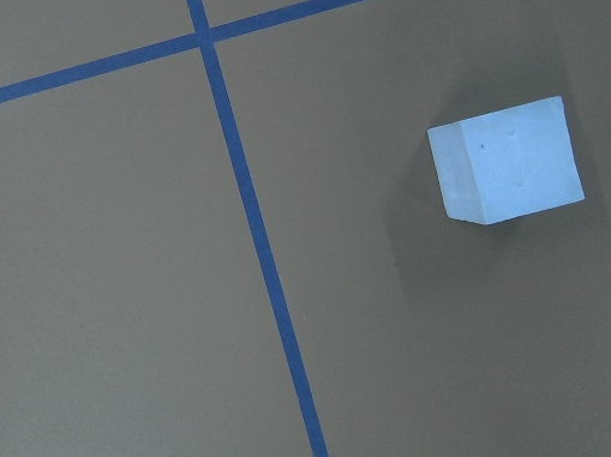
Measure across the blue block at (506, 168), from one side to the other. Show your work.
True size ≈ 5.9 cm
Edge pixels: (493, 113), (518, 214)
Size in pixels = √((518 − 493)² + (214 − 113)²) = 104 px
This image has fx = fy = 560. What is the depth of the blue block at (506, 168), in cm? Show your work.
Depth = focal length × true size / size in pixels = 560 × 5.9 / 104 = 31.8 cm
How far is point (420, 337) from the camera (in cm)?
38.2
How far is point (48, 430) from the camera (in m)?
0.386
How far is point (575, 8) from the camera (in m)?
0.374
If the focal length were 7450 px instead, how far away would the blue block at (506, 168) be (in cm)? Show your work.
Depth = focal length × true size / size in pixels = 7450 × 5.9 / 104 = 422.6 cm
